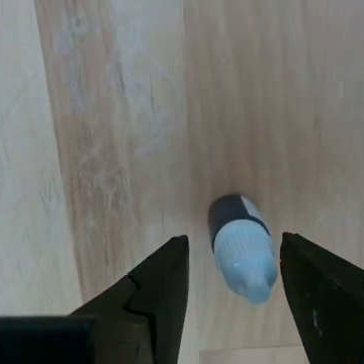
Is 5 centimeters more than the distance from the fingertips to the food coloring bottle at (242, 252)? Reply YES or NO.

YES.

